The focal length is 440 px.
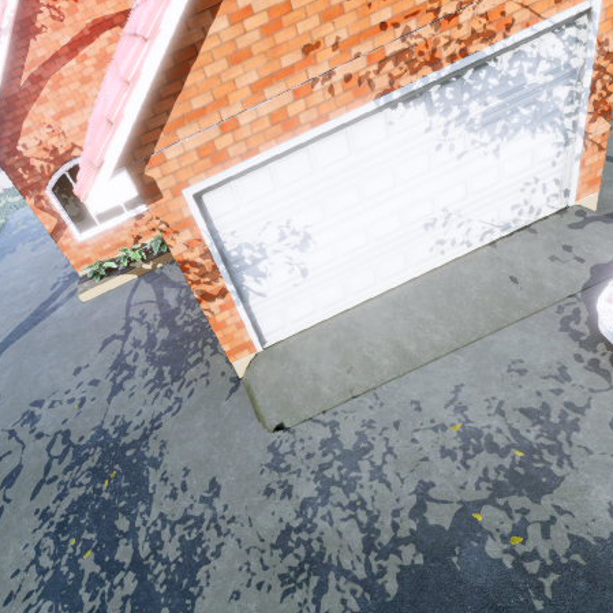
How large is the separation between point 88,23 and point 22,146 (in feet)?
9.05

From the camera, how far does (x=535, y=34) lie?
227 inches

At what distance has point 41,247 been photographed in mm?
14263

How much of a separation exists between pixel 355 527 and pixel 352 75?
476cm

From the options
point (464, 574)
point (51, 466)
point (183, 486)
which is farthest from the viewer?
point (51, 466)

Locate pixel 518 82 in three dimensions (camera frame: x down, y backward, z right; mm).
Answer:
(-2666, -5969, 2512)

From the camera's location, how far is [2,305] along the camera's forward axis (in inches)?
452

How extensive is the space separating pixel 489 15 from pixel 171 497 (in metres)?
6.59

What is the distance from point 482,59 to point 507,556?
534 centimetres

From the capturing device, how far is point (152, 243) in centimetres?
1040

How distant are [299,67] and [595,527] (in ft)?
16.9

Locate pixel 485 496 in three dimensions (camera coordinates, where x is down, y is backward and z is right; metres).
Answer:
(1.88, -4.32, 1.72)

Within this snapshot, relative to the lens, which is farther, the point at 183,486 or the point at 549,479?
the point at 183,486

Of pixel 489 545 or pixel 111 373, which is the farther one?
pixel 111 373

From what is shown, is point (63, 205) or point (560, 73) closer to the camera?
point (560, 73)

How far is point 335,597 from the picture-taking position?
3858 millimetres

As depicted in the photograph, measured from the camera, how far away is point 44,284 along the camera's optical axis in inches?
461

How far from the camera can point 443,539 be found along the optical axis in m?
4.07

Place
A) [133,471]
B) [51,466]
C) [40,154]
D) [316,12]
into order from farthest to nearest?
[40,154]
[51,466]
[133,471]
[316,12]

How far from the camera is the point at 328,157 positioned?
5.51 meters

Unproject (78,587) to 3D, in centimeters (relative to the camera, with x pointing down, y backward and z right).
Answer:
(325, -446, -263)

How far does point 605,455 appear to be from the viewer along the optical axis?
4.39m

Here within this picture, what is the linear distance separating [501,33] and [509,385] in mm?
3927
